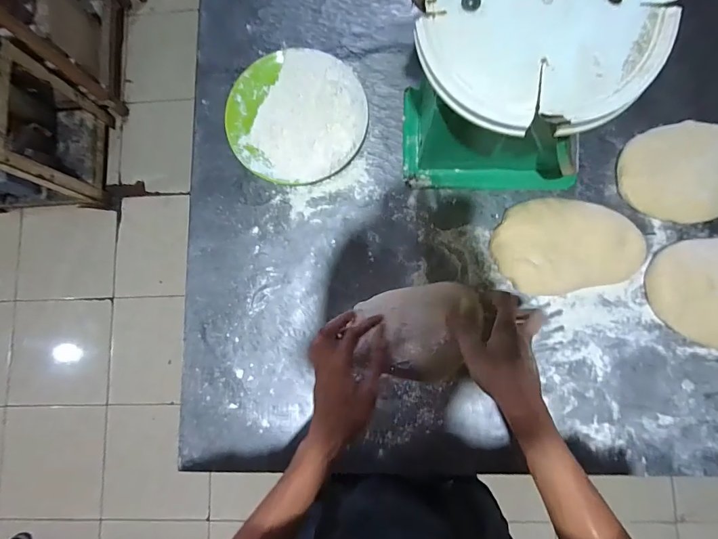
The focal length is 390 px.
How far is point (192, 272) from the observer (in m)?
0.612

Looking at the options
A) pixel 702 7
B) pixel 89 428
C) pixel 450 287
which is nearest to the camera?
pixel 450 287

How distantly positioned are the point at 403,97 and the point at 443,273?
29.2 centimetres

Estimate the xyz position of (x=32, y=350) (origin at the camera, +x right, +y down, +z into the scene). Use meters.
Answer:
(-1.218, 0.302, 1.440)

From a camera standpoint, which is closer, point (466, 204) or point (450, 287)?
point (450, 287)

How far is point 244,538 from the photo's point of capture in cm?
36.9

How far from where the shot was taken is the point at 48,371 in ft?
4.782

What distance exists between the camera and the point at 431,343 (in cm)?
46.3

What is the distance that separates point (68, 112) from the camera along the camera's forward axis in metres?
1.419

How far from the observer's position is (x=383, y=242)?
604mm

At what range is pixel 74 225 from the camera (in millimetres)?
1424

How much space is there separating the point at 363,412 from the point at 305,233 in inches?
11.88

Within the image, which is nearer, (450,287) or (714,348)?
(450,287)

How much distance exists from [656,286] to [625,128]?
25.1 centimetres

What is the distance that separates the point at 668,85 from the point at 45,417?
2.029 m

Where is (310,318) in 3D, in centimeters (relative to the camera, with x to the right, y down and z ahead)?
(-7.5, 7.6, 60.2)

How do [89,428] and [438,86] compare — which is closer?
[438,86]

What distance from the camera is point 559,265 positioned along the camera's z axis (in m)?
0.554

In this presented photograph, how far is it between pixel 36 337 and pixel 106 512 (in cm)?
67.7

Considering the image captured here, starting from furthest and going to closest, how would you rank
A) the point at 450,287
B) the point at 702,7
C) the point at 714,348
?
the point at 702,7 → the point at 714,348 → the point at 450,287

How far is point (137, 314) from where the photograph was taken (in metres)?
1.507

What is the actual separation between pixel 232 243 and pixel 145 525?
136.1cm

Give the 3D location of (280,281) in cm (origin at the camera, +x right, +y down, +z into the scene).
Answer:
(-12.4, 1.9, 60.9)
